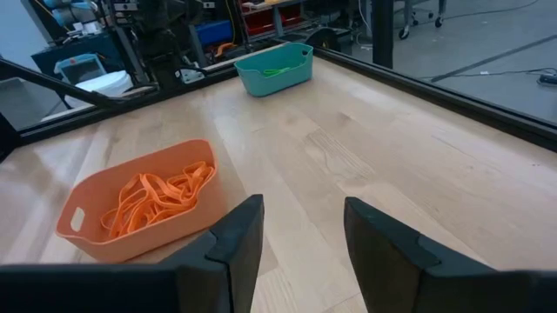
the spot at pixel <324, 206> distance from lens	0.288 m
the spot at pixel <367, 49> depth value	3.235 m
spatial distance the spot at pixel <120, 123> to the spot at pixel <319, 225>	0.529 m
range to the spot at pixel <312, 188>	0.313 m
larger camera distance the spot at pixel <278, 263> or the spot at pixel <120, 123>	the spot at pixel <120, 123>
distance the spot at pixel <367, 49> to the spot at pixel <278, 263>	3.429 m
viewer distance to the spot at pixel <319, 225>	0.269 m
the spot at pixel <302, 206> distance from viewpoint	0.294 m
